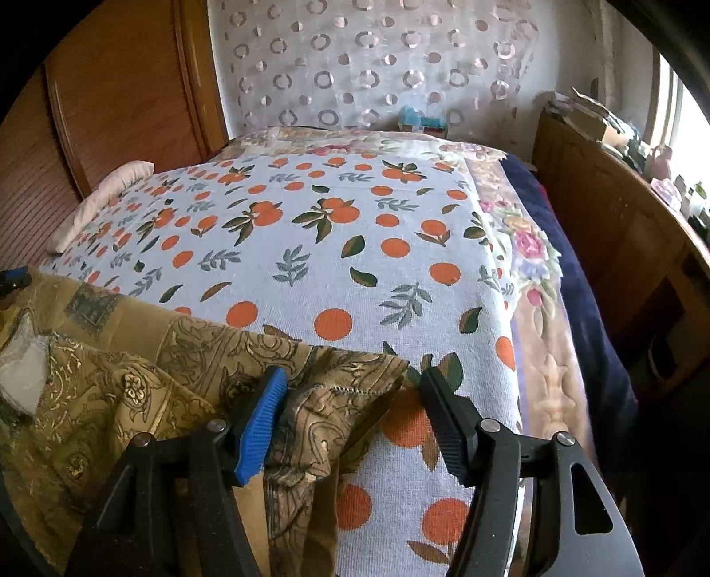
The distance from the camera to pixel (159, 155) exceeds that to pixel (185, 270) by sixty-four centimetres.
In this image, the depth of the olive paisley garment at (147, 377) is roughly eleven centimetres.
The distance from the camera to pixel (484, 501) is five centimetres.
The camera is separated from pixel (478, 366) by thirteen centimetres.
